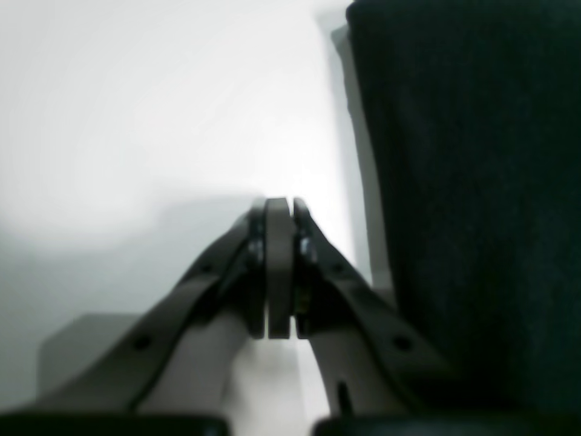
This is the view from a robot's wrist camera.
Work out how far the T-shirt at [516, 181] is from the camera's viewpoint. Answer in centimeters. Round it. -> 13
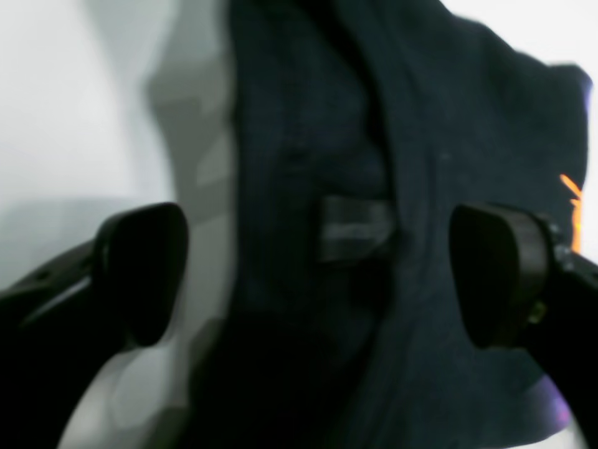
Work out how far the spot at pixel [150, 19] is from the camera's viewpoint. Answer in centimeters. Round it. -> 13
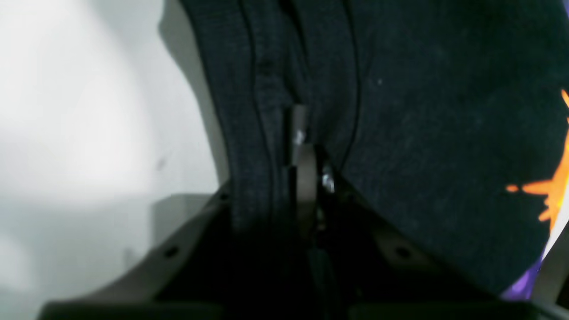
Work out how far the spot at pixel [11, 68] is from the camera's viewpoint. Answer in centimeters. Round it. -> 10
